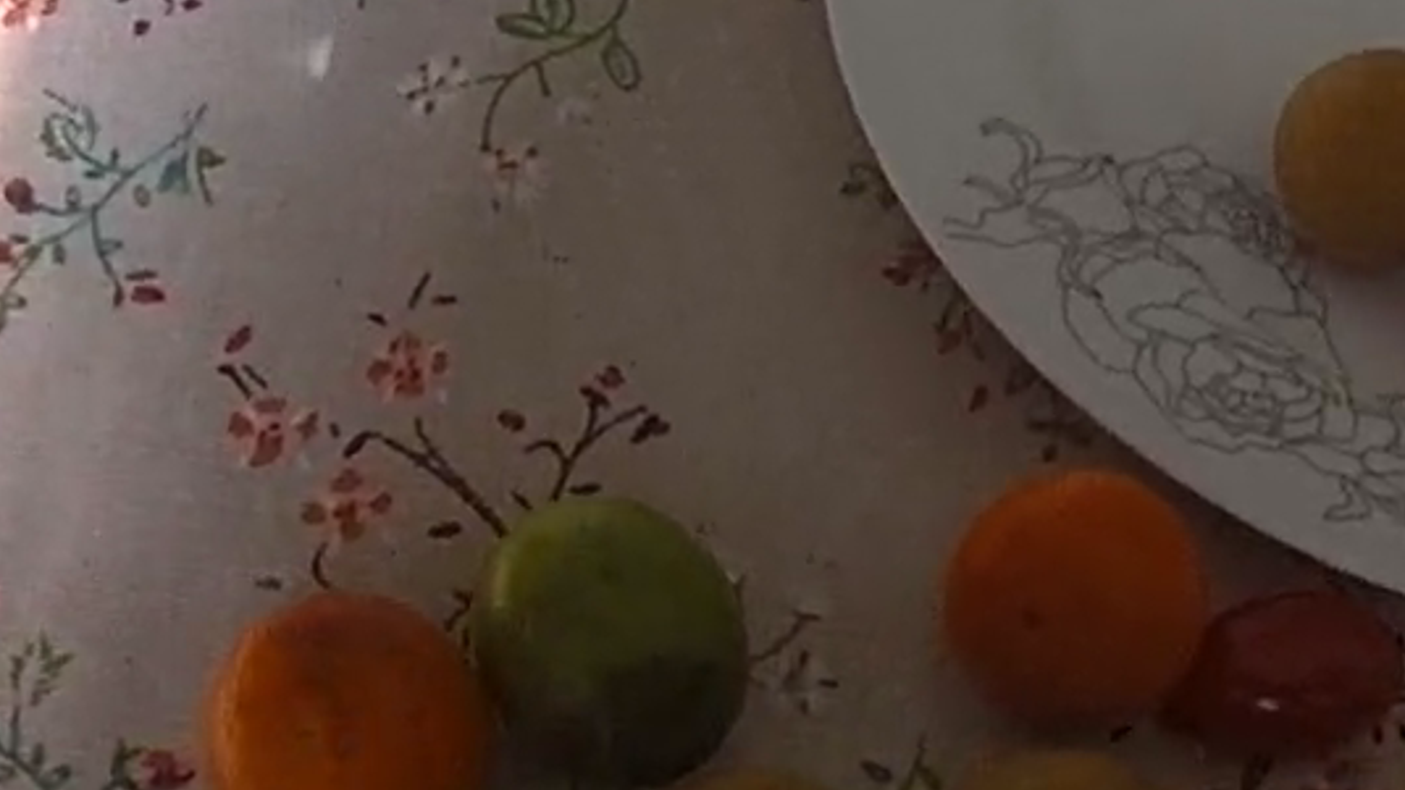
Rotate the picture so its right edge becomes the top. Is the orange located at column 340, row 723 now above or below the green fruit located at column 602, row 628?
below
Approaching the green fruit located at column 602, row 628 to sweep it over to the orange located at column 340, row 723: come at it from the left or right, in camera terms?
right
